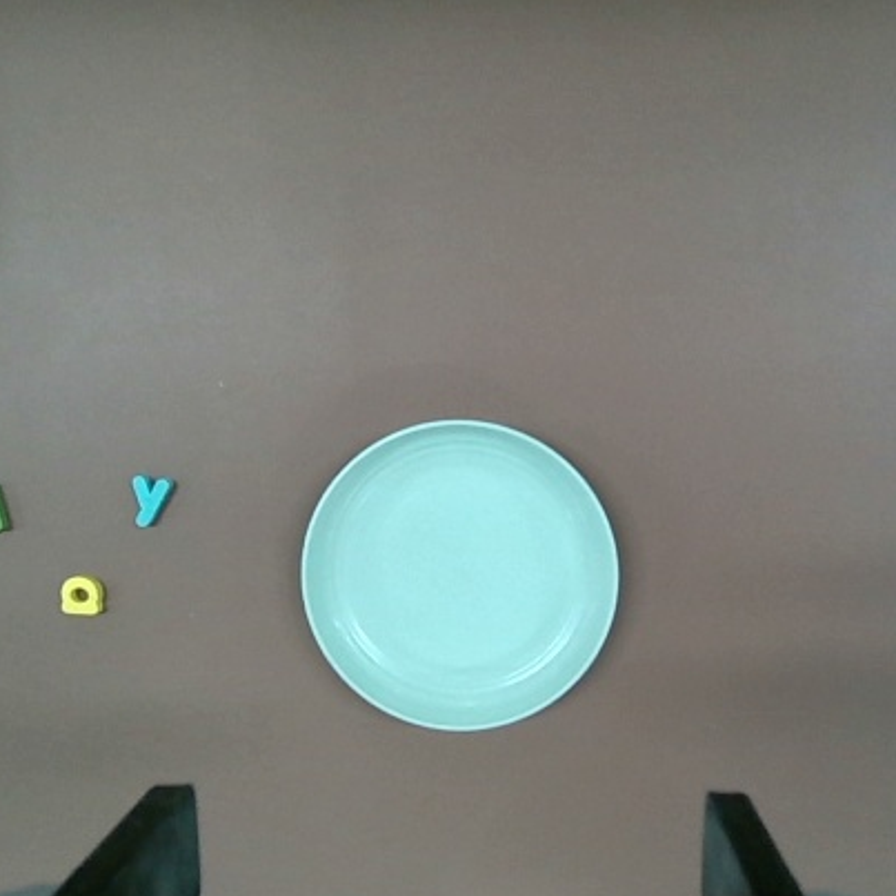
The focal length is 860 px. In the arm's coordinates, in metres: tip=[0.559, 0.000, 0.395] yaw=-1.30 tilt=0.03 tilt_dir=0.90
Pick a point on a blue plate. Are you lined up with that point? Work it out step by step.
Blue plate: at (456, 554)
Spot straight below the gripper: (502, 532)
Error right in the picture: about -0.029 m
Error up in the picture: about -0.015 m
Picture right, in the arm's axes = (cos(yaw), sin(yaw)) = (cos(-1.30), sin(-1.30)) = (0.267, -0.964)
Picture up, in the arm's axes = (-sin(yaw), cos(yaw)) = (0.964, 0.267)
Move = error right * picture right + error up * picture up = -0.029 * (0.267, -0.964) + (-0.015) * (0.964, 0.267) = (-0.022, 0.024) m
Goal = tip + move = (0.559, 0.000) + (-0.022, 0.024) = (0.537, 0.024) m
Length of the move = sqrt((-0.022)^2 + 0.024^2) = 0.033 m
Lined up (within 0.02 m)? 0.033 >= 0.02, so no
